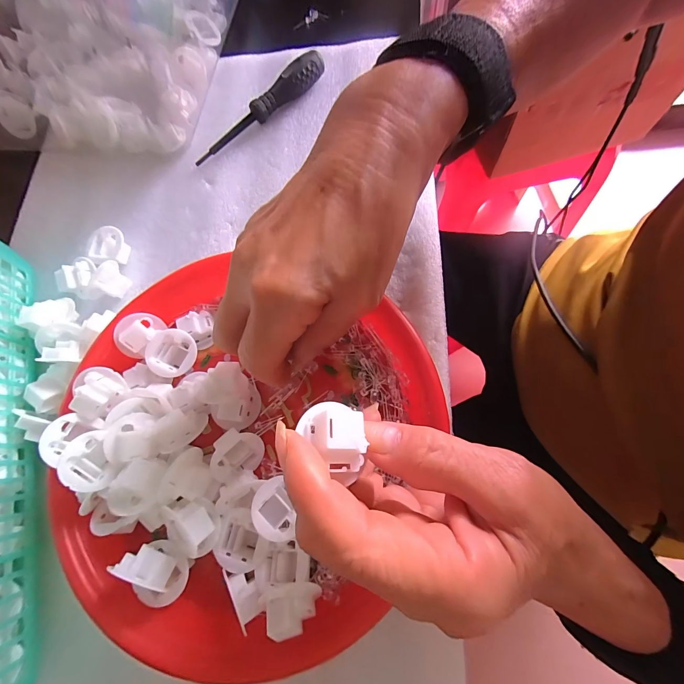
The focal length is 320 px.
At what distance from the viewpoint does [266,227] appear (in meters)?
0.137

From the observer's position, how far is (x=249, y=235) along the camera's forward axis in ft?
0.467

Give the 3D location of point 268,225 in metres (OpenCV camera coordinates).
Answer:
(-0.032, -0.050, 0.137)

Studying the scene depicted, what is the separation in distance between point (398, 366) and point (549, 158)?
637mm

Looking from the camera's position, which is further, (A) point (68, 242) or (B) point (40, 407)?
(A) point (68, 242)

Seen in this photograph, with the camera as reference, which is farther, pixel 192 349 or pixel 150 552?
pixel 192 349

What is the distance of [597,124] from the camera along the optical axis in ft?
1.776

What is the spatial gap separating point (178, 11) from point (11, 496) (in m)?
0.447

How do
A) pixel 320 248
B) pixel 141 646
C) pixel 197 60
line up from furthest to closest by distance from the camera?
pixel 197 60 > pixel 141 646 > pixel 320 248

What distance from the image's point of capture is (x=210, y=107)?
0.313 metres

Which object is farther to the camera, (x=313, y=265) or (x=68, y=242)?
(x=68, y=242)

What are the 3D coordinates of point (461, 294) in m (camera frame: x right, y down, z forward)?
(0.209, -0.083, 0.560)

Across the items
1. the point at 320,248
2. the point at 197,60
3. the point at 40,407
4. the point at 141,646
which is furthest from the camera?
the point at 197,60

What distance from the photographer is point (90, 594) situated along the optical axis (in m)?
0.173

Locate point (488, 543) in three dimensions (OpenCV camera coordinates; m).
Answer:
(0.050, 0.068, 0.109)

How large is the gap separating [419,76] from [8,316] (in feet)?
0.996

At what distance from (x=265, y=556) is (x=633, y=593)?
17.3 cm

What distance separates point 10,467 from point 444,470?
10.36 inches

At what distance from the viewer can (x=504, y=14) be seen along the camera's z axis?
0.136 metres

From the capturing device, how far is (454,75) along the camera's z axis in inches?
4.92

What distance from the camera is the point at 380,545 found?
0.094 m

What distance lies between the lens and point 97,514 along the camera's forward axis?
0.195m
